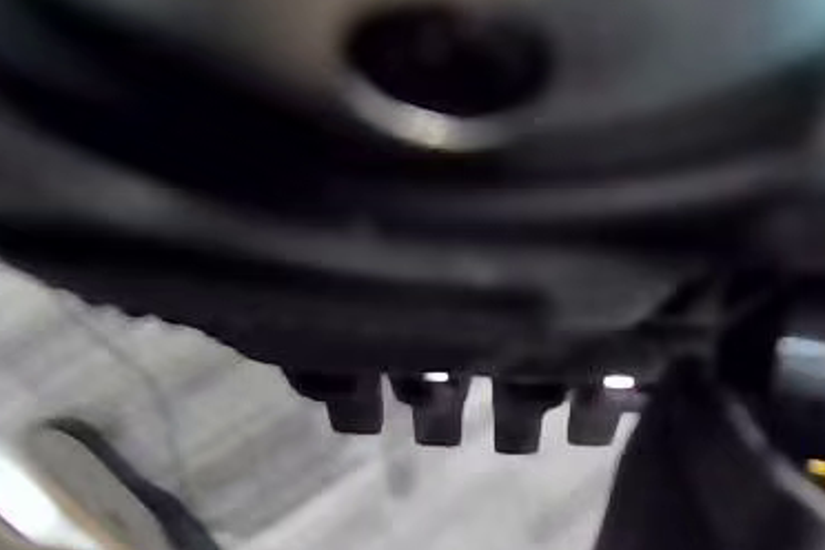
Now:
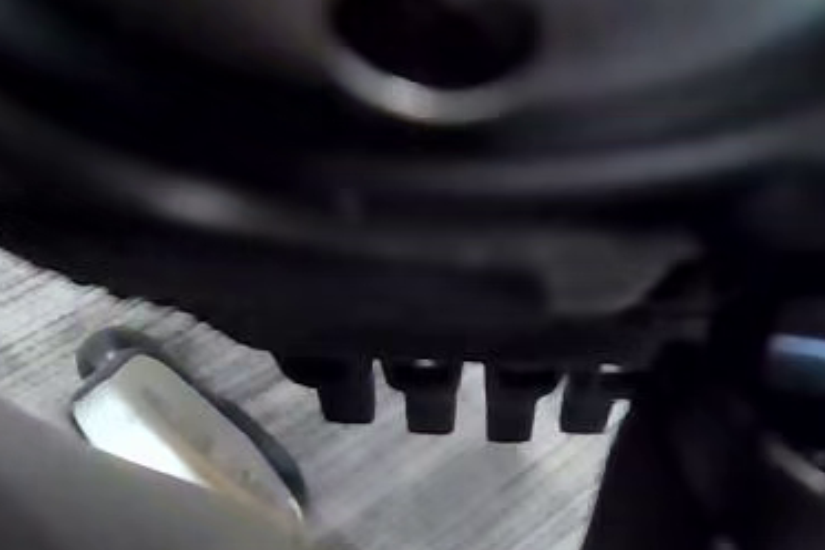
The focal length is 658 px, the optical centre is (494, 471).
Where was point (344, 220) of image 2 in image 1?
on the gripper
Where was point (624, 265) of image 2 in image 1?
on the gripper
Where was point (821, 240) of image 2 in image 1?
on the gripper
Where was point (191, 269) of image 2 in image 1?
on the gripper
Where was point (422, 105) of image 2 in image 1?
moved
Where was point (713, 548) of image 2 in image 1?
on the gripper
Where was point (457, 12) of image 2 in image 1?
on the gripper
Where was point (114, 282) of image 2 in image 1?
on the gripper
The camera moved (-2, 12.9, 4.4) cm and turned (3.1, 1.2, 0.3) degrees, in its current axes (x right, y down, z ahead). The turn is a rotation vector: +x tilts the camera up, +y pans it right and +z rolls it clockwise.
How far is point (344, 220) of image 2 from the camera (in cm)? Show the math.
Match in image 1: it moves with the camera, so can't triangulate
Depth by eye ≈ 4.9 cm
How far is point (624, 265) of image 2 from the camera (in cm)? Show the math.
Match in image 1: it moves with the camera, so can't triangulate
Depth by eye ≈ 5.4 cm
